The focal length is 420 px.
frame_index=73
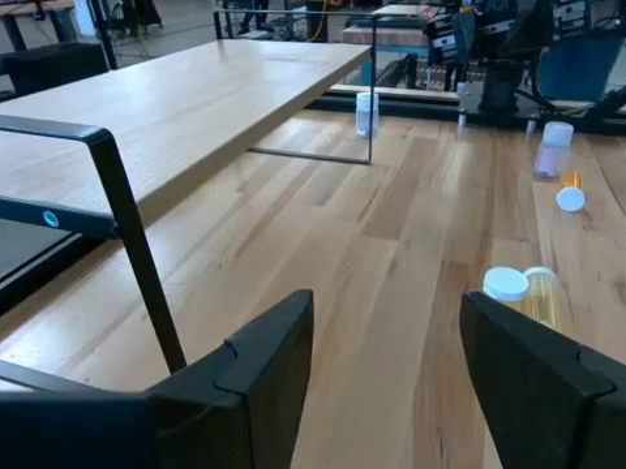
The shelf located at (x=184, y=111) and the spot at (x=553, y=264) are 32.1 cm apart.
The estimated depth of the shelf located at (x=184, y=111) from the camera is 28.3 cm.
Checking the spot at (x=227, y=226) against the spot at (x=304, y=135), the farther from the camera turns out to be the spot at (x=304, y=135).
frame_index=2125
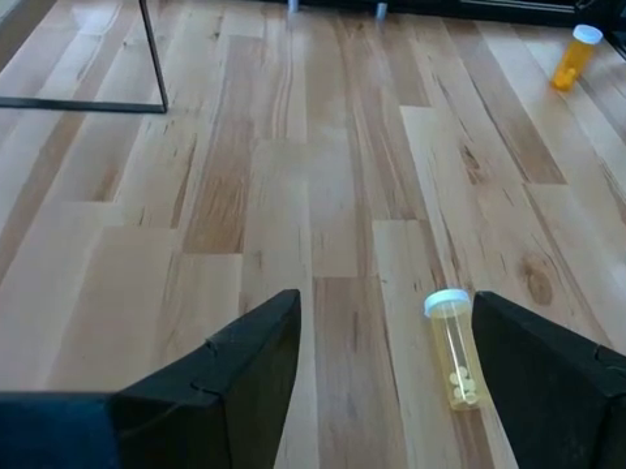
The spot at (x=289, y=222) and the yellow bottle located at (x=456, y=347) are 13.6 cm apart.
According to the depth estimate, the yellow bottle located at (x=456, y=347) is 24.1 cm from the camera.
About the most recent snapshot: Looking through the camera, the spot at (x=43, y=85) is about 38.1 cm away.
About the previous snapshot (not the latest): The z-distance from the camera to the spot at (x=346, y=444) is 23.4 cm.
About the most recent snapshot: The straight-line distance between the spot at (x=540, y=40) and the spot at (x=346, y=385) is 50.6 cm.
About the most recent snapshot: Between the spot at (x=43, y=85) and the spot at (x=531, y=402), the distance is 43.7 cm.
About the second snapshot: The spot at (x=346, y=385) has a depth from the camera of 22.5 cm.
